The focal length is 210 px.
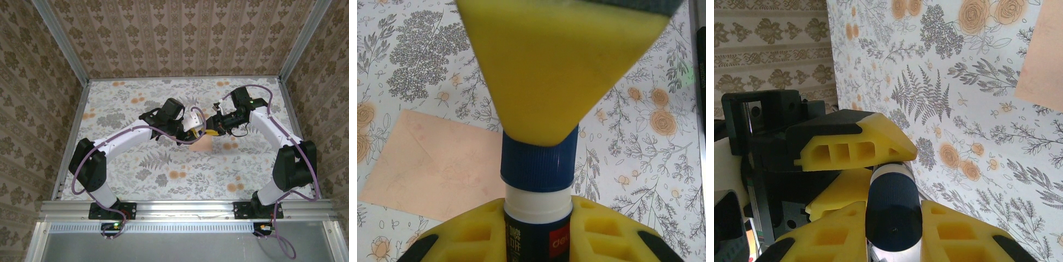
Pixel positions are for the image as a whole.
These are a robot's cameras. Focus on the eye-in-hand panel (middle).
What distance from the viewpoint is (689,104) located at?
0.311 meters

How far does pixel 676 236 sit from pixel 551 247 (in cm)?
25.4

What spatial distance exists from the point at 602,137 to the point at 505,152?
0.234 meters

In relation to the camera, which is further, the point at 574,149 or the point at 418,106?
the point at 418,106

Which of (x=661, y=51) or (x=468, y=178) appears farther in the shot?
(x=661, y=51)

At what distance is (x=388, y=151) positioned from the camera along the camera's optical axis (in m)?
0.245

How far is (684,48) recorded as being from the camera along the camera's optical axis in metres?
0.349

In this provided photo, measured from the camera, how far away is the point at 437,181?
0.238 metres

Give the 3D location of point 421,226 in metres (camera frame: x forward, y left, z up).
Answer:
(0.223, 0.118, -0.100)

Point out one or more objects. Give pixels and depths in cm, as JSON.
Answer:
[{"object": "envelope", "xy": [438, 169], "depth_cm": 24.2}, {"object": "ribbed blue cap", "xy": [539, 166], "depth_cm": 6.3}]

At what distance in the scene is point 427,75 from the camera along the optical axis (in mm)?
285

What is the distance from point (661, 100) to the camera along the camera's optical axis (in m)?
0.309

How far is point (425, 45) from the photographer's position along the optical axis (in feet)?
0.986

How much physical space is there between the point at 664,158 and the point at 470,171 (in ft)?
0.811

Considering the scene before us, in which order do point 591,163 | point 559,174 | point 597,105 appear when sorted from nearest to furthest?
point 559,174, point 591,163, point 597,105

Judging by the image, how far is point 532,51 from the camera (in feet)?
0.117

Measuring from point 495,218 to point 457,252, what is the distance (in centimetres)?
1.7

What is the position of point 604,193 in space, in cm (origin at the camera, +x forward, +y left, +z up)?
(25.4, -8.5, -7.5)
